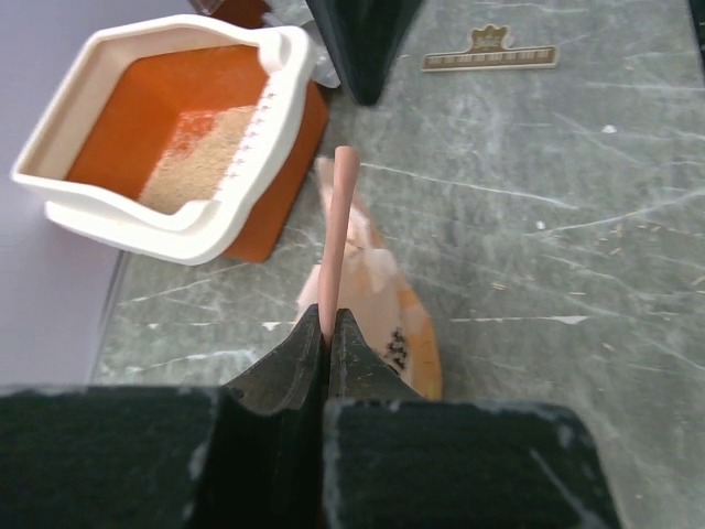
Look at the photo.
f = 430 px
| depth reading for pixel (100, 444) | 0.032 m. |
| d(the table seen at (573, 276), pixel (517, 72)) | 0.232 m. |
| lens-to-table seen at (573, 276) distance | 0.354 m. |
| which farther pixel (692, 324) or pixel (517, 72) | Pixel (517, 72). |
